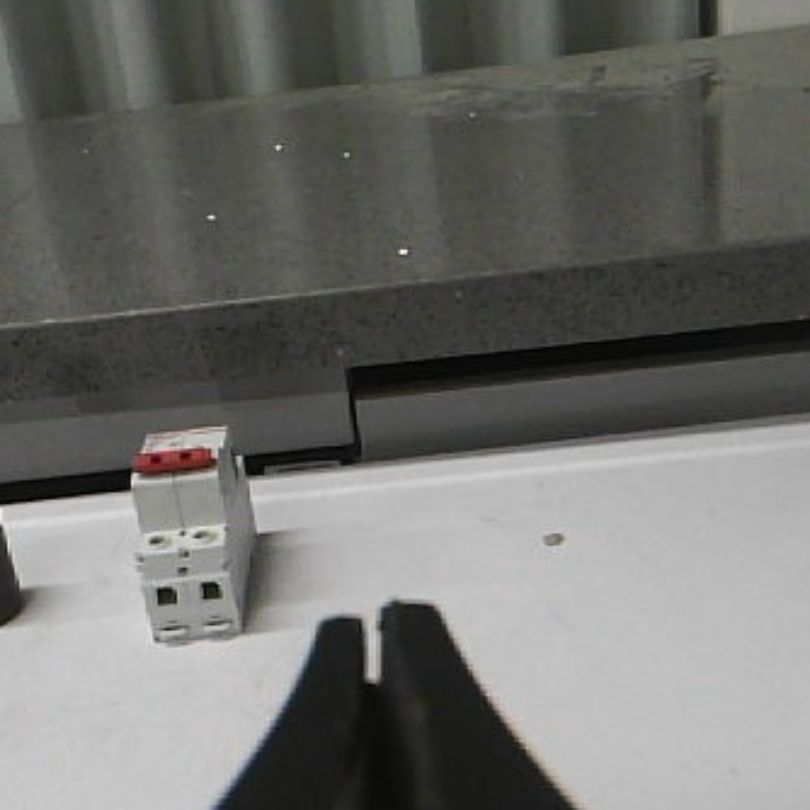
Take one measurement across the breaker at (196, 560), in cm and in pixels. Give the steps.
Physical size: about 8.3 cm
Opposite edges: (188, 431), (202, 639)
Apparent size = sqrt((202 - 188)^2 + (639 - 431)^2) = 208 px
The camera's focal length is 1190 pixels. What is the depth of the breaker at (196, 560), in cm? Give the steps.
Depth = focal length * physical size / apparent size = 1190 * 8.3 / 208 = 47.5 cm
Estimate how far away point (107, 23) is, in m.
1.096
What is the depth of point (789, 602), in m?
0.453
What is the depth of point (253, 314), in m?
0.555
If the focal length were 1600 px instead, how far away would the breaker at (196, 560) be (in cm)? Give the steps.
Depth = focal length * physical size / apparent size = 1600 * 8.3 / 208 = 63.8 cm
